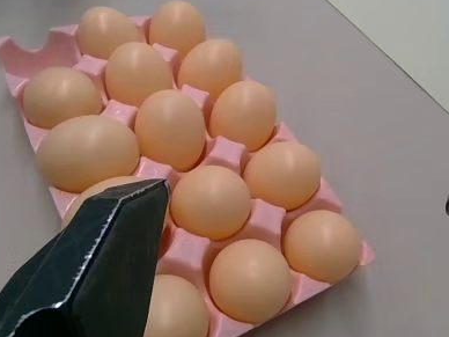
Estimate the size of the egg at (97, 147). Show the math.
Physical span: about 4.8 cm
Endpoints: (38, 168), (133, 135)
Apparent span = sqrt((133 - 38)^2 + (168 - 135)^2) = 101 px
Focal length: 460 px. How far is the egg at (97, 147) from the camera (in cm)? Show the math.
Distance from the camera = focal length * physical span / apparent span = 460 * 4.8 / 101 = 21.9 cm
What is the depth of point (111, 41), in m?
0.291
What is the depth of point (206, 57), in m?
0.293
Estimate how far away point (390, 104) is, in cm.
36.8
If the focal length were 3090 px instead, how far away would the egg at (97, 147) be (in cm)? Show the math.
Distance from the camera = focal length * physical span / apparent span = 3090 * 4.8 / 101 = 146.9 cm
